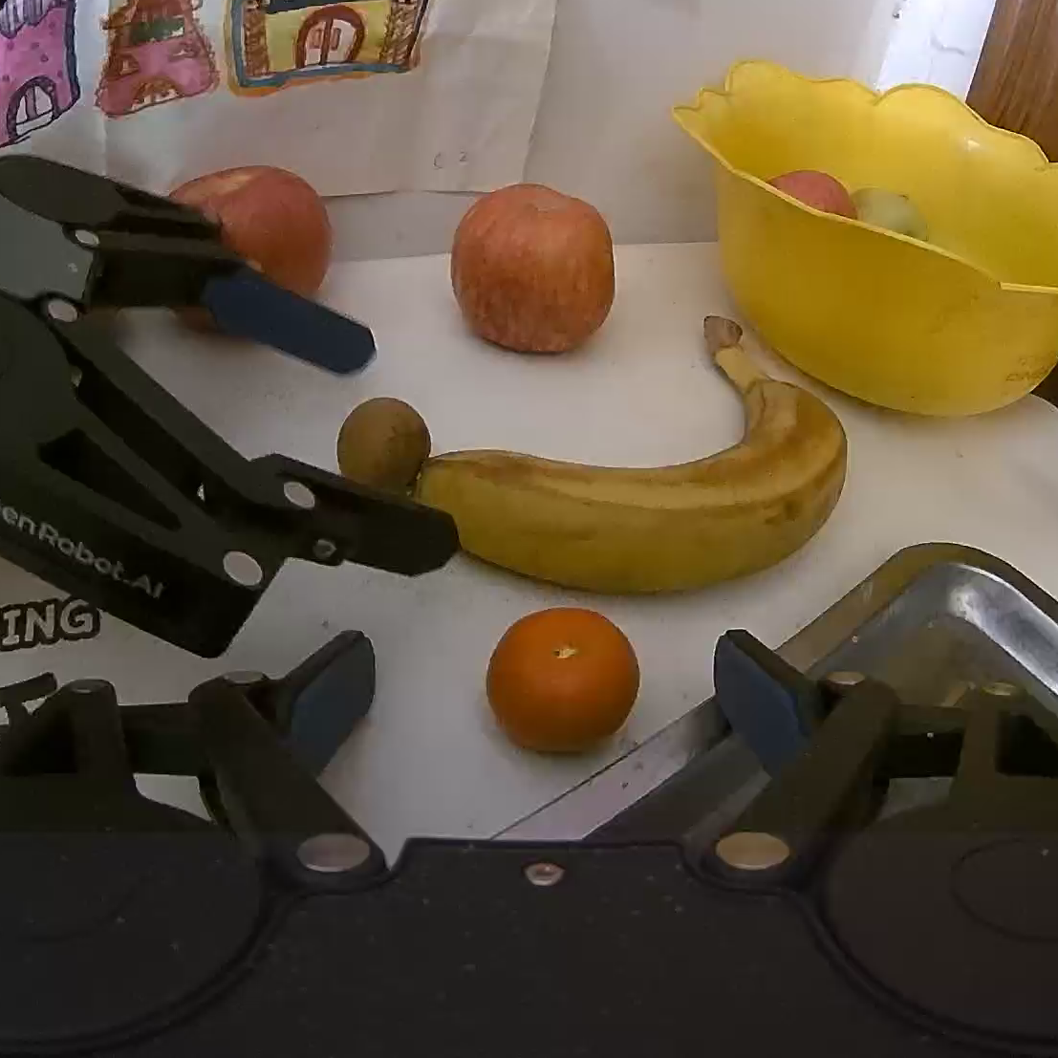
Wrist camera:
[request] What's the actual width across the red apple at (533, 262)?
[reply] Somewhere near 59 millimeters.
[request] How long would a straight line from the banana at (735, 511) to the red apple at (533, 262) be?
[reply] That's roughly 116 millimeters.
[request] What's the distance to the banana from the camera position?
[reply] 180 millimeters.
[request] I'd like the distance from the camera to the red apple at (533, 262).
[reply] Depth: 241 millimeters.
